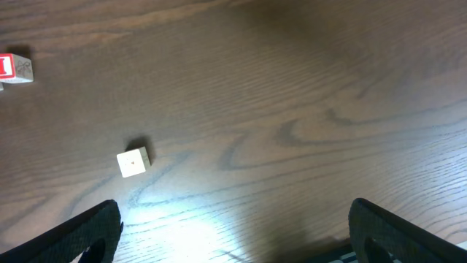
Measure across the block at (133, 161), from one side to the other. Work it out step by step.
Actual size ≈ 3.1 cm
Edge pixels: (130, 150), (137, 173)
Size in pixels = sqrt((137 - 130)^2 + (173 - 150)^2) = 24 px
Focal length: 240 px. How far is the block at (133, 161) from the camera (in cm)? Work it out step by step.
Depth = focal length * actual size / size in pixels = 240 * 3.1 / 24 = 31.0 cm
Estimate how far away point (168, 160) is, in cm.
33.4
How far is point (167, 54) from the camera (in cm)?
32.7
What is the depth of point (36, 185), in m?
0.32
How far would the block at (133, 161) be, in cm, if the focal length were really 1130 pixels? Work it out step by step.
Depth = focal length * actual size / size in pixels = 1130 * 3.1 / 24 = 146.0 cm
